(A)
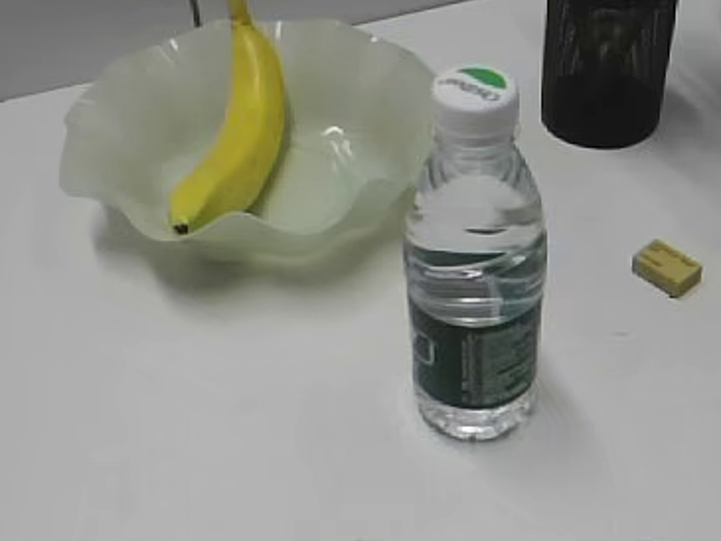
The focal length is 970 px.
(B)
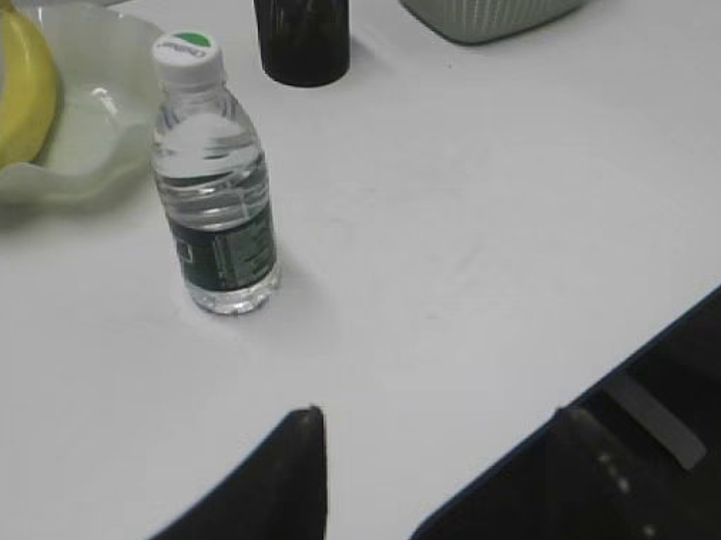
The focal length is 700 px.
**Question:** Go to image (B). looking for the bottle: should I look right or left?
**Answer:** left

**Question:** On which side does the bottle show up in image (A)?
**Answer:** right

